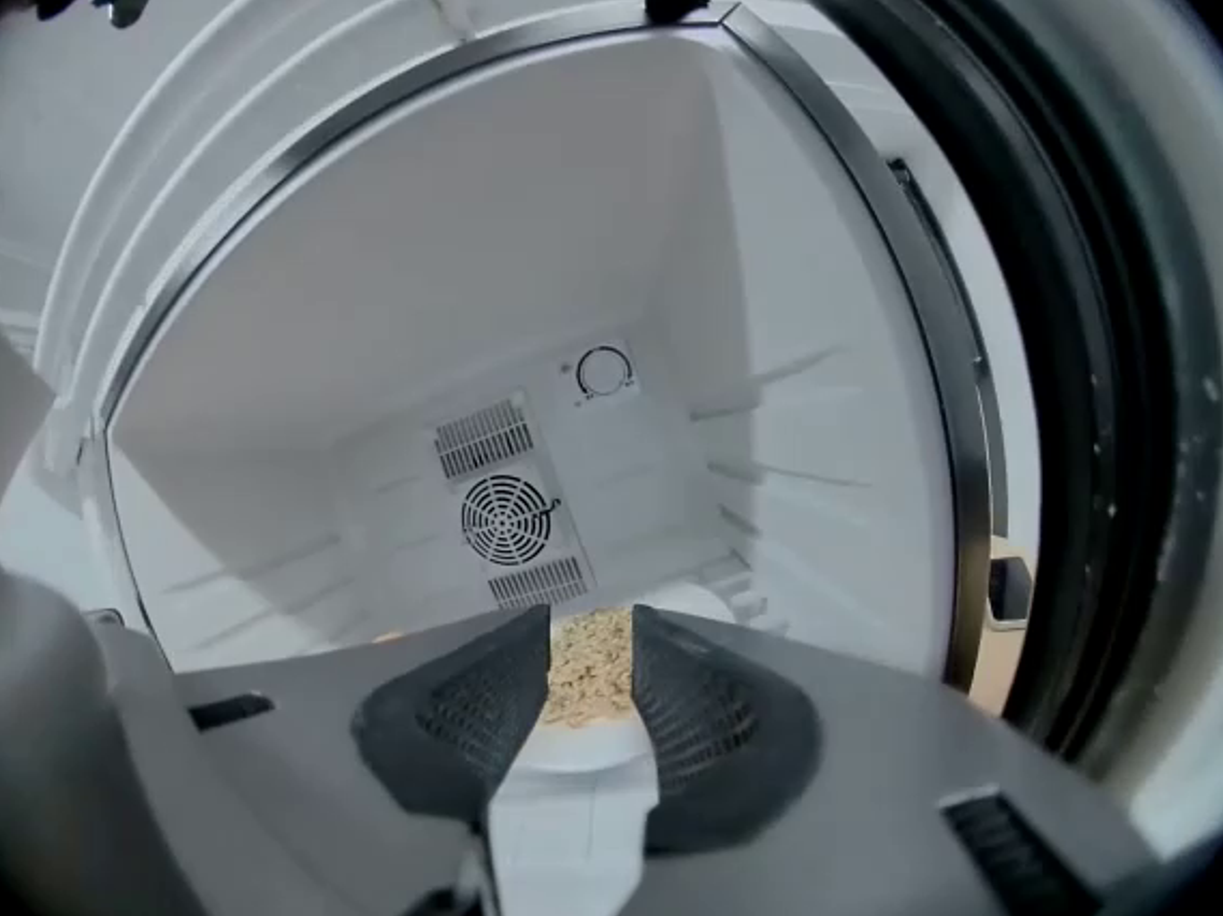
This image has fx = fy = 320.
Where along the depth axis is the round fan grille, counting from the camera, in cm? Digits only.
27.8
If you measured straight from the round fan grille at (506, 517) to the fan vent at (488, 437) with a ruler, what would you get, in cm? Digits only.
7.2
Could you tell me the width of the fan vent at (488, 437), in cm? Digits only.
4.6
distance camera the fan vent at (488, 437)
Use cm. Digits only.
27.6
